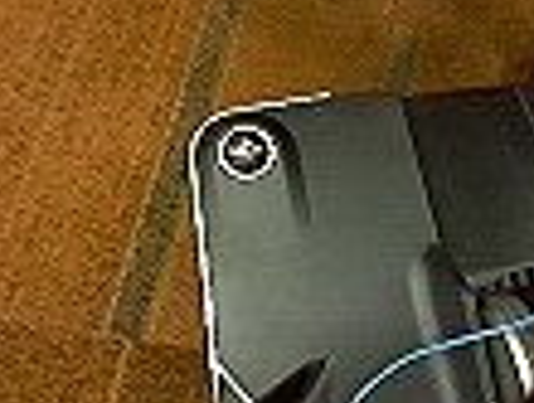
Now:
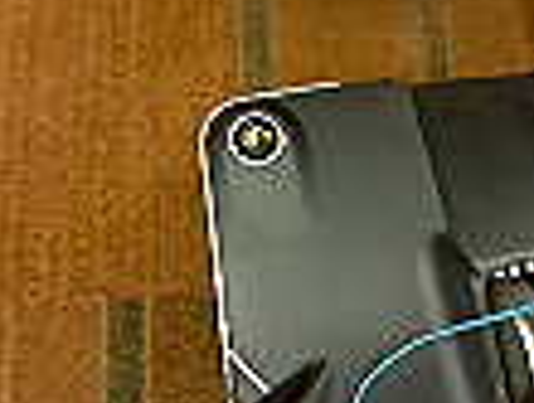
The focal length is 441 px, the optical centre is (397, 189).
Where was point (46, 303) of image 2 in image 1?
[43, 199]
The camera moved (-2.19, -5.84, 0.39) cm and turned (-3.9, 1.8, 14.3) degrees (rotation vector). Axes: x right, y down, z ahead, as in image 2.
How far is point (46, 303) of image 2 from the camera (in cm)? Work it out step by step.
In image 1: (43, 199)
Lens distortion: small
Without the rotation = (43, 199) rotated by (3.9, -1.8, -14.3) degrees = (32, 260)
Disparity in y = 260 - 303 = -43 px
Pixels from centre = 260 - 189 = 71 px
Depth = (focal length * move down - pixels from centre * move ahead) / disparity = (441 * (-5.84) - 71 * 0.39) / (-43) = (-2575.44 - 27.69) / (-43) = -2603.13 / (-43) = 60.5 cm
